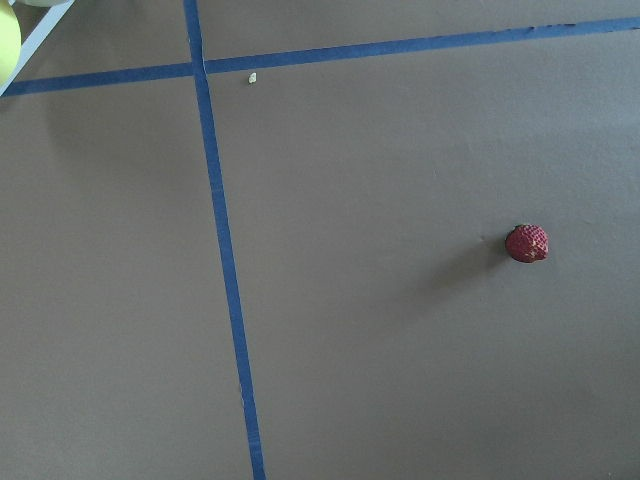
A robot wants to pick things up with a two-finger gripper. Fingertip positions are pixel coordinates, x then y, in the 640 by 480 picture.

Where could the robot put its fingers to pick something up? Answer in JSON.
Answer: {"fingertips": [[489, 225], [547, 258]]}

